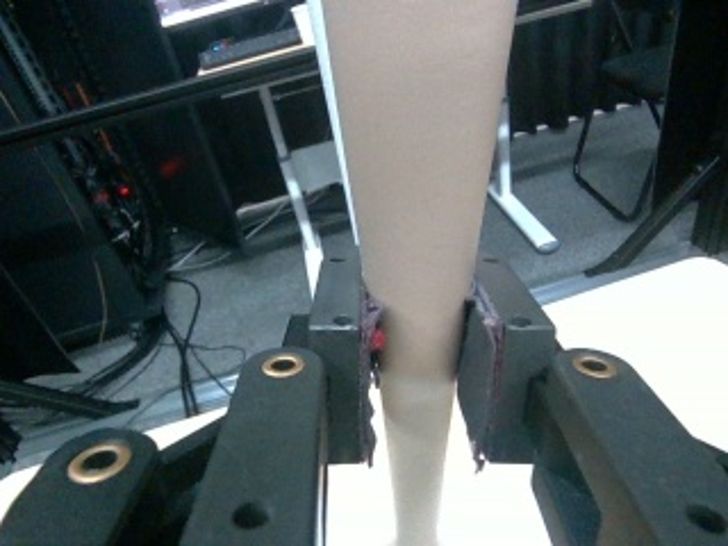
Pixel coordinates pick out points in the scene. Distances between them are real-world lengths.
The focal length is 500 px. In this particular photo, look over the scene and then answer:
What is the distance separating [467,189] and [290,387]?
0.04 meters

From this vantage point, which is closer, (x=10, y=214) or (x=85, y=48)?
(x=10, y=214)

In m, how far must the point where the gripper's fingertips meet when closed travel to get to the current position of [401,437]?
0.04

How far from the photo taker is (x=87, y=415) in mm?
1272

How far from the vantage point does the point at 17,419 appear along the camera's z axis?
1318 mm

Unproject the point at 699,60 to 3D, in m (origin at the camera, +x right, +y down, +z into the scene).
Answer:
(0.771, -0.489, 1.126)

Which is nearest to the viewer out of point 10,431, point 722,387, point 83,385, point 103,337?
point 722,387

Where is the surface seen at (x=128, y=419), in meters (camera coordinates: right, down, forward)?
(-0.617, 0.385, 1.288)

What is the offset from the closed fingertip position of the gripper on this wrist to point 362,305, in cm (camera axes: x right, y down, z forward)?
(-1.0, 0.4, -2.7)

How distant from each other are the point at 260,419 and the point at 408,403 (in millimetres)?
45

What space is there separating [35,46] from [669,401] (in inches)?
72.93

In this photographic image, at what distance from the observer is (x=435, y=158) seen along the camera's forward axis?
6.6cm

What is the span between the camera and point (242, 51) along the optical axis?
1229mm

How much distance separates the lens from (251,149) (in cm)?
191.3

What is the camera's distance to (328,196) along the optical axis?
2028 mm

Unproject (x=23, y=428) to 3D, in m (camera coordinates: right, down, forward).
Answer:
(-0.907, 0.416, 1.307)

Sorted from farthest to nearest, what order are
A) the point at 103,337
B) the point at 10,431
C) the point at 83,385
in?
1. the point at 103,337
2. the point at 83,385
3. the point at 10,431

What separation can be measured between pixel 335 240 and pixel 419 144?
1.72 meters

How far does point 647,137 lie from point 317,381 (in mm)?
2331

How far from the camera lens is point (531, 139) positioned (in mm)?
2189

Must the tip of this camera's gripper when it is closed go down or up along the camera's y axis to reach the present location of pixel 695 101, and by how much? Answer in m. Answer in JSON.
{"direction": "up", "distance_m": 0.418}

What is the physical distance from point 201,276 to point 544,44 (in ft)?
5.34

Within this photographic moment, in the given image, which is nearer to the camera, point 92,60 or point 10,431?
point 10,431

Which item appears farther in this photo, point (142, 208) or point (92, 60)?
point (142, 208)

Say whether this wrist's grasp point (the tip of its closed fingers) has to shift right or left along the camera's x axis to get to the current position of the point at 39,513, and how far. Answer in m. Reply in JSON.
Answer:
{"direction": "left", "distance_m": 0.043}

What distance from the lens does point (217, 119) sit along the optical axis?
1.83m

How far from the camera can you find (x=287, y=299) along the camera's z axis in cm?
157.9
